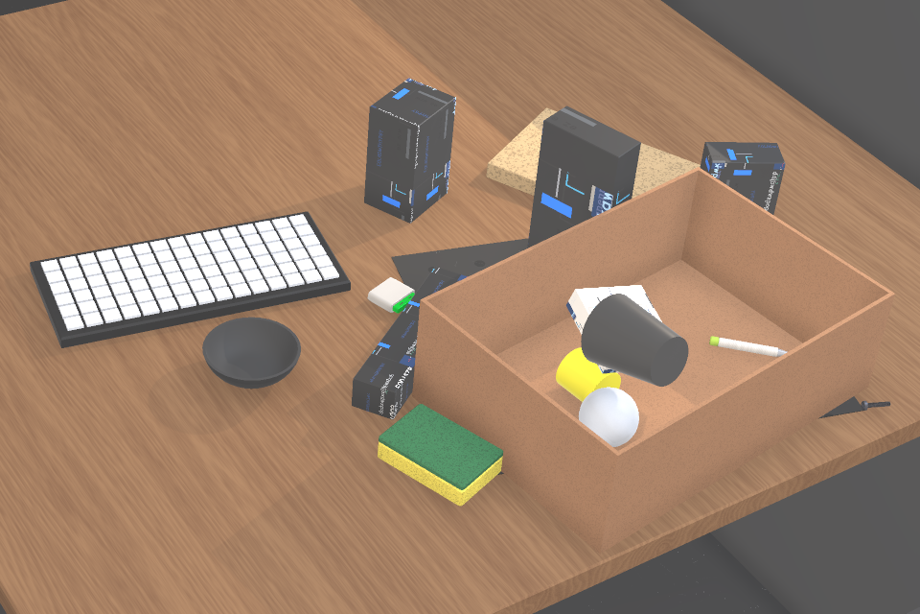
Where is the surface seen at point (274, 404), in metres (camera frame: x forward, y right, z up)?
(1.754, -0.177, -0.093)

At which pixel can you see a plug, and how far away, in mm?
[391, 295], 1878 mm

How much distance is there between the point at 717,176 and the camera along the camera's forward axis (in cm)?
198.0

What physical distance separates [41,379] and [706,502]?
640 millimetres

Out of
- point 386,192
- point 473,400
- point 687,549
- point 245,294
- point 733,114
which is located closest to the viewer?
point 473,400

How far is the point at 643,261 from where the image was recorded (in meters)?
1.929

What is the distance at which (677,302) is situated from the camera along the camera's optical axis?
6.301 feet

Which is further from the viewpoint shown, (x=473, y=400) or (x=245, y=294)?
(x=245, y=294)

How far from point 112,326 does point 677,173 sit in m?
0.670

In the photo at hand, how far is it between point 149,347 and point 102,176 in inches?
11.78

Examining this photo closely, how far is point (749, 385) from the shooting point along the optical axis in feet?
5.440

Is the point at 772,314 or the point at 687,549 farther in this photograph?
the point at 687,549

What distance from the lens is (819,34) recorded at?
7.196 ft

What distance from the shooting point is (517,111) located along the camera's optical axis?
219.1 centimetres

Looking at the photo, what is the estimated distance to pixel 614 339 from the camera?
167.1cm

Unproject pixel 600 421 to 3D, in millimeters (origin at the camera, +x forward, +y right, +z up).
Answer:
(1703, 130, -106)

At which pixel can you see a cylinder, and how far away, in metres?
(584, 375), 1.760 metres

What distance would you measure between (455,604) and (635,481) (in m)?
0.191

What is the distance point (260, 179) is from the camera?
6.693ft
